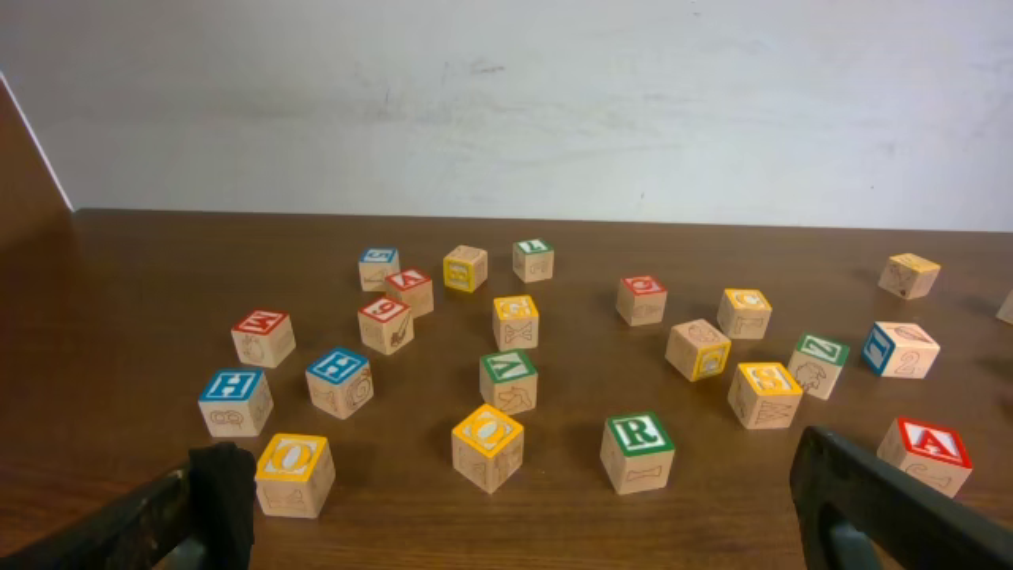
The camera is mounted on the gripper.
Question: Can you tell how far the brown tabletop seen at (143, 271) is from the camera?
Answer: 20.1 inches.

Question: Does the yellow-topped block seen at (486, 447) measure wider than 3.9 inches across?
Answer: No.

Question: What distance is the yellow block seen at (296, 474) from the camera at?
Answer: 10.4 inches.

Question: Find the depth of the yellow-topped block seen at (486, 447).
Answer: 11.1 inches.

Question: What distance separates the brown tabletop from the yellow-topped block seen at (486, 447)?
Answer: 17.1 inches.

